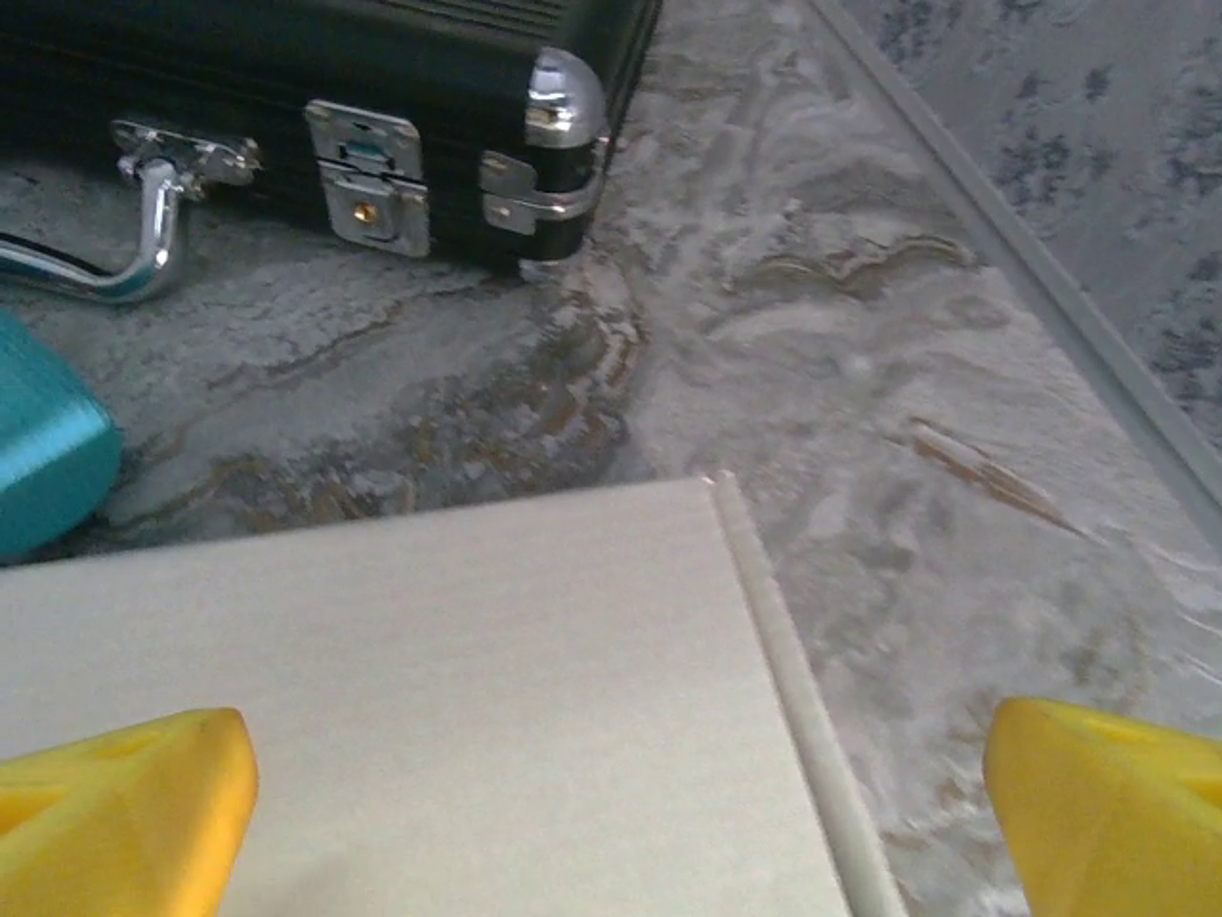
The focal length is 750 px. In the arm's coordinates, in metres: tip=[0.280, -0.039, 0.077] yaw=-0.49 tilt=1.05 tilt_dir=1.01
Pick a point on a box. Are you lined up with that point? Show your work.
Box: pixel (545, 705)
Where the gripper would land, going straight down: (600, 788)
Gap right in the picture ≈ -0.009 m
Gap up in the picture ≈ 0.013 m
Picture right, in the arm's axes = (cos(yaw), sin(yaw)) = (cos(-0.49), sin(-0.49)) = (0.882, -0.471)
Picture up, in the arm's axes = (-sin(yaw), cos(yaw)) = (0.471, 0.882)
Move = gap right × picture right + gap up × picture up = -0.009 × (0.882, -0.471) + 0.013 × (0.471, 0.882) = (-0.002, 0.016) m
New position = tip + move = (0.280, -0.039) + (-0.002, 0.016) = (0.278, -0.023) m
Distance to move = √((-0.002)² + 0.016²) = 0.016 m
Lined up (within 0.02 m)? 0.016 < 0.02, so yes
